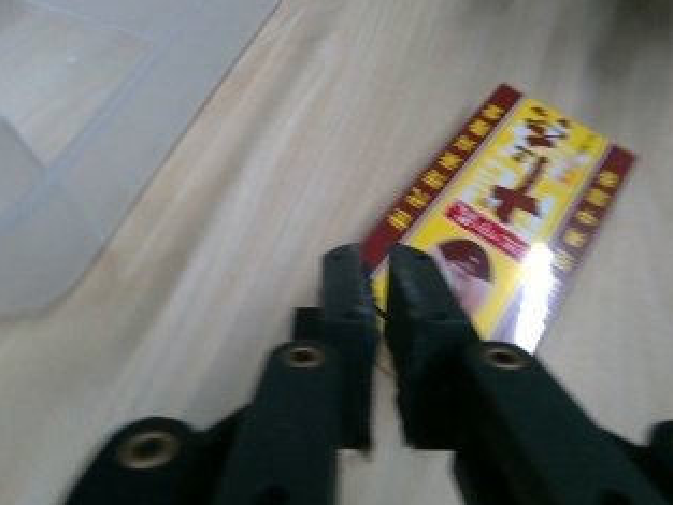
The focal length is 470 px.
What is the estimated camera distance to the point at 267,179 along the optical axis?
0.593 feet

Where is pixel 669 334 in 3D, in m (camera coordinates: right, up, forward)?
(0.118, -0.029, 0.164)

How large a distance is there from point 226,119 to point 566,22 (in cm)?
19.2

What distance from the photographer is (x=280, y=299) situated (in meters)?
0.157

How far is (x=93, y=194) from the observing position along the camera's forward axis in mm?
134

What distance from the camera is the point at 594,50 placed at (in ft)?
0.793

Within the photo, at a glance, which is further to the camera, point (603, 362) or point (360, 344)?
point (603, 362)

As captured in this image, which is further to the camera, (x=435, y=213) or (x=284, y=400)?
(x=435, y=213)

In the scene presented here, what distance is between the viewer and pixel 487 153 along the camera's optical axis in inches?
6.49

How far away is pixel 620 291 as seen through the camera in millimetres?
171

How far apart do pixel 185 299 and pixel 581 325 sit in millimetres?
136

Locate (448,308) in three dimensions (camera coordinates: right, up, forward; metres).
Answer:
(0.019, -0.010, 0.081)

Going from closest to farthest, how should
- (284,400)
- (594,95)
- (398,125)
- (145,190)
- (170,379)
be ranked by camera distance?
(284,400)
(170,379)
(145,190)
(398,125)
(594,95)

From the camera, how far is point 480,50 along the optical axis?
23.3cm

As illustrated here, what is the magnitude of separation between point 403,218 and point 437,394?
0.254 ft

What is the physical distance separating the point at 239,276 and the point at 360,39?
0.139 metres

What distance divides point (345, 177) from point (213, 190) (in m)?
0.051

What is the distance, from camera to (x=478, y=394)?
6.7 cm

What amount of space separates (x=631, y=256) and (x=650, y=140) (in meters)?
0.069

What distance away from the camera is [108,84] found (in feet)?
0.647

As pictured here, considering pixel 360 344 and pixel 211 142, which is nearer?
pixel 360 344

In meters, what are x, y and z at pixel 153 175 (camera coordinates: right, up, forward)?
(-0.068, 0.029, 0.173)

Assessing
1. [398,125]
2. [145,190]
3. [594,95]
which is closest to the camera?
[145,190]
